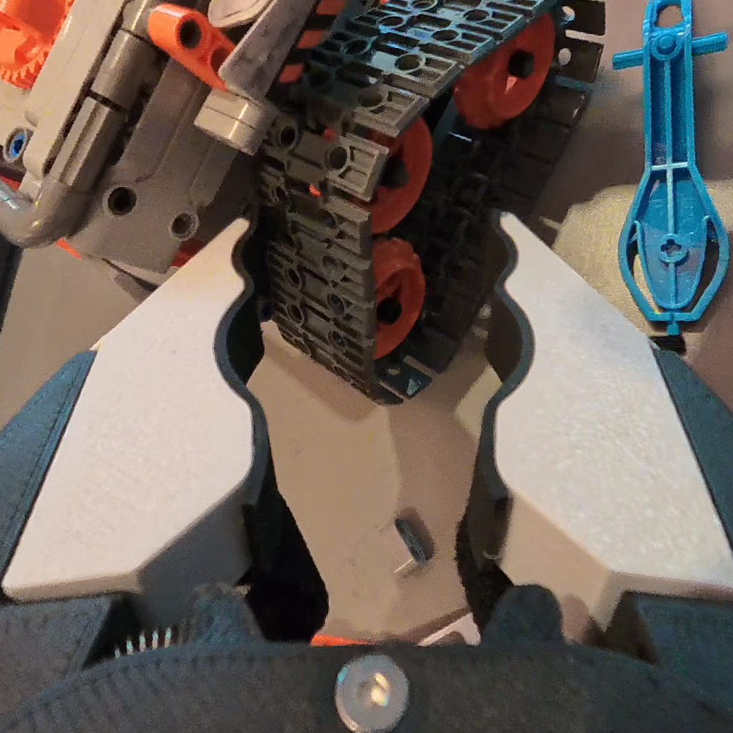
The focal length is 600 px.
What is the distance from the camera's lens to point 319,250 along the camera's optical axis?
0.423 ft

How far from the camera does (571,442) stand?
0.08m

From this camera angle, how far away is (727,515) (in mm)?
70

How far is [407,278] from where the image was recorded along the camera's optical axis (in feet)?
0.49

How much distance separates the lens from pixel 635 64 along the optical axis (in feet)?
0.50

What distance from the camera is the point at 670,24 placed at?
0.525 feet

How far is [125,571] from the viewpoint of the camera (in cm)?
6.6

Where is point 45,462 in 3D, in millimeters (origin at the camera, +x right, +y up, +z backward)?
(-40, -11, -77)

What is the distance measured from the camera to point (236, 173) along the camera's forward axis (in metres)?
0.13

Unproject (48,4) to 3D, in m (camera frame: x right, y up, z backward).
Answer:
(-0.065, 0.075, -0.112)

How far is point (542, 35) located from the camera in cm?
13.9
